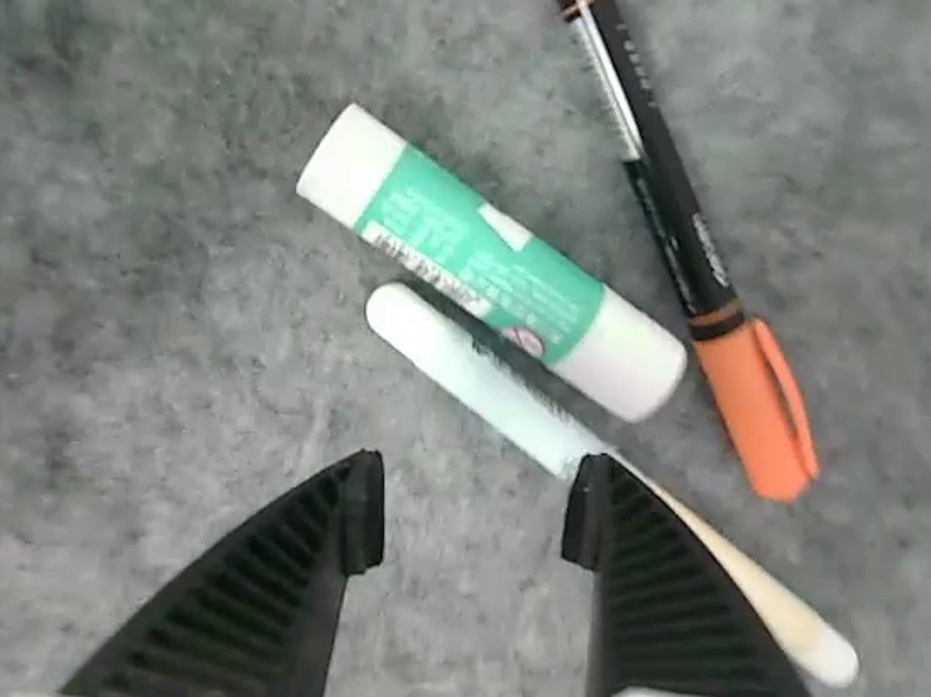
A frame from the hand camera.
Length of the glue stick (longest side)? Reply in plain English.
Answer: My estimate is 3.3 inches.
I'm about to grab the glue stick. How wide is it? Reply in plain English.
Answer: My estimate is 0.8 inches.
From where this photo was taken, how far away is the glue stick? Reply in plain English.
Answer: 5.6 inches or so.
